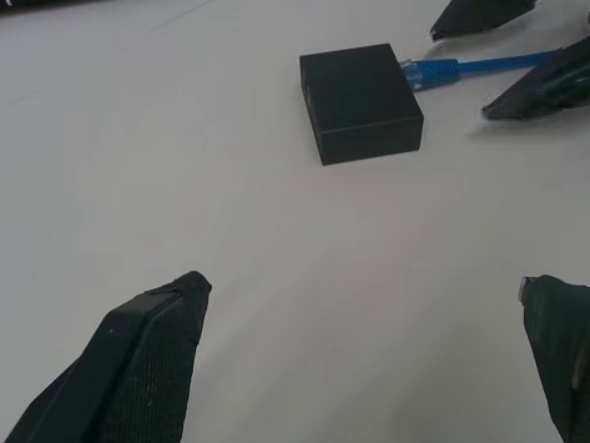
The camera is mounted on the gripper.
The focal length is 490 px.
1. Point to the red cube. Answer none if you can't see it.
none
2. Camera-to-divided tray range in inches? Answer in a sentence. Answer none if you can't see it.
none
3. Are the camera and point (550, 105) less than 20 inches apart? Answer yes or no.
Yes
4. Is the box more distant from the camera than 3 inches? Answer yes or no. Answer none if you can't see it.
Yes
5. How far into the scene is point (535, 332), counting from the camera in inches? Answer in a sentence.
It's roughly 3.5 inches from the lens.
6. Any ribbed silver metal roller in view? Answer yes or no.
No
